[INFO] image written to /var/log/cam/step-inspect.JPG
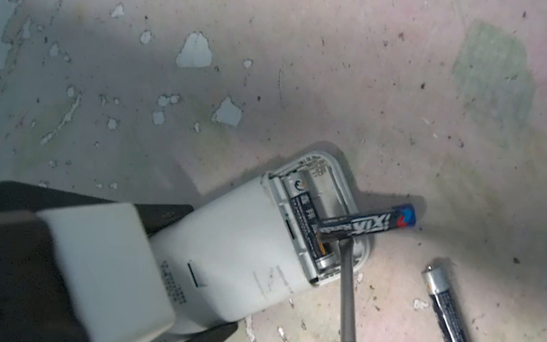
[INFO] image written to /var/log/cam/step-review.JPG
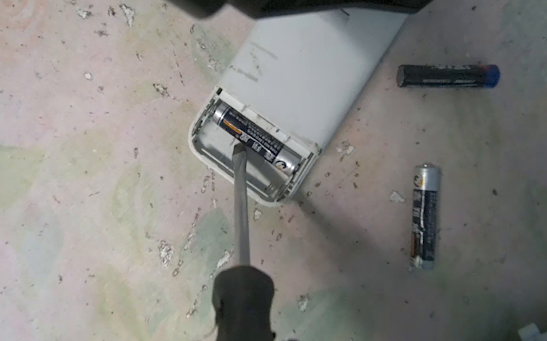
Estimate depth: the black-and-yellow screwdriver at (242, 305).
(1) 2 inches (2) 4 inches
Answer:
(2) 4 inches
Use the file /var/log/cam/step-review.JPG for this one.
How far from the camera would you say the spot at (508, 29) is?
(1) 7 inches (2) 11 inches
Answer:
(1) 7 inches
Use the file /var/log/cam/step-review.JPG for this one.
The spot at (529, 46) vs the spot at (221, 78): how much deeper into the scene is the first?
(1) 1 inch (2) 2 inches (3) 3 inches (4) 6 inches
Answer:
(1) 1 inch
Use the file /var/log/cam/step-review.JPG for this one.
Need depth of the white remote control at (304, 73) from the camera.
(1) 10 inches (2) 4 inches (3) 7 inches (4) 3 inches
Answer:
(3) 7 inches
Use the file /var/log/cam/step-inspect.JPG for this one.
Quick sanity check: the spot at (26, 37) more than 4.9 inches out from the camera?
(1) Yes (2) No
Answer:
(1) Yes
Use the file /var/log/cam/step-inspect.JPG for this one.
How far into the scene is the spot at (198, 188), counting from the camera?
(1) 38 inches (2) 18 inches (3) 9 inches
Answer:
(3) 9 inches
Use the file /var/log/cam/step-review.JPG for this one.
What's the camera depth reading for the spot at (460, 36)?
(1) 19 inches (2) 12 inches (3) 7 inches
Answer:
(3) 7 inches
